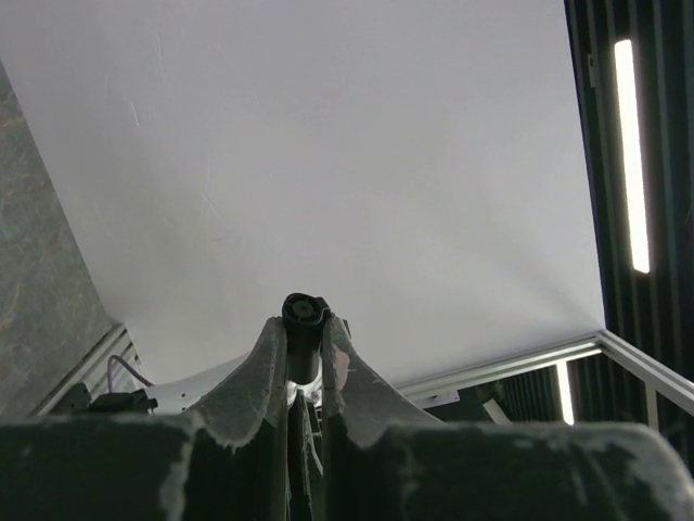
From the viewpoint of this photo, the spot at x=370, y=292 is 36.2 in away.
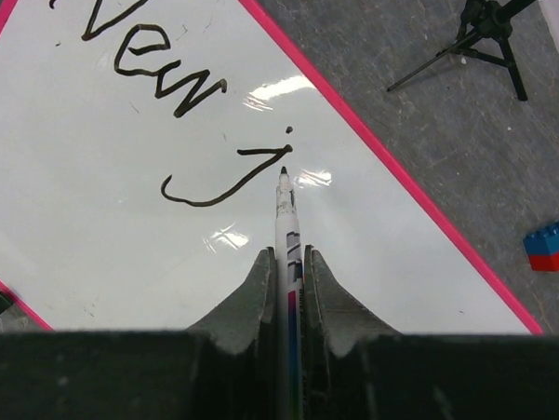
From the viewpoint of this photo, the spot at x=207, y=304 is 10.3 in away.
